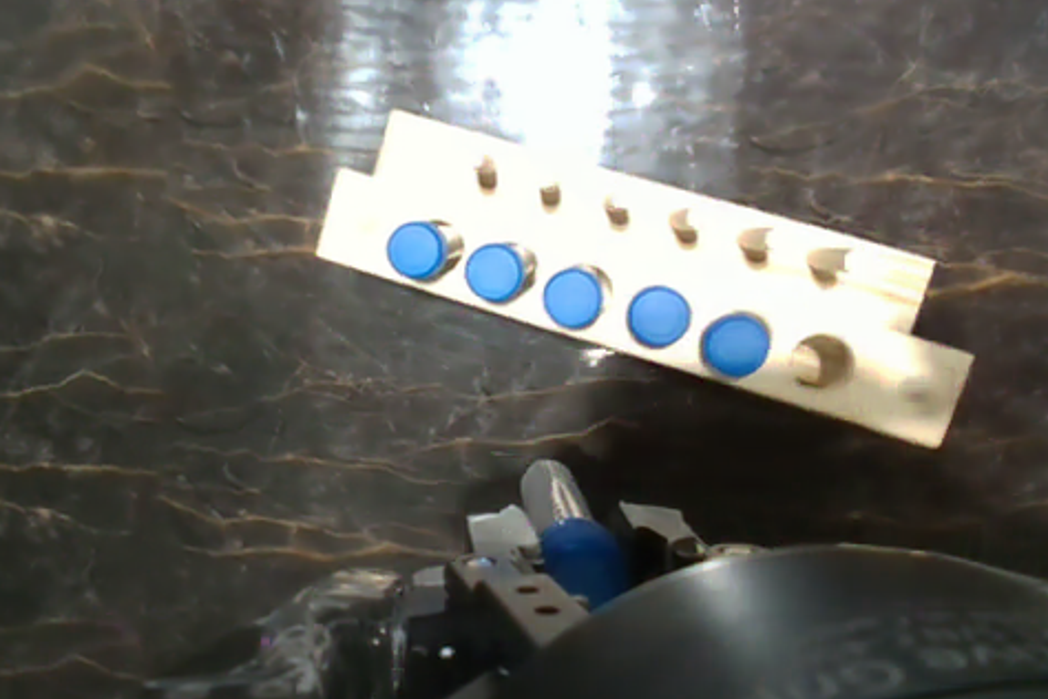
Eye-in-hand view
The estimated width of the blue cap located at 657,317 is 0.8 inches.
Judging by eye, the blue cap located at 657,317 is 13.5 inches from the camera.
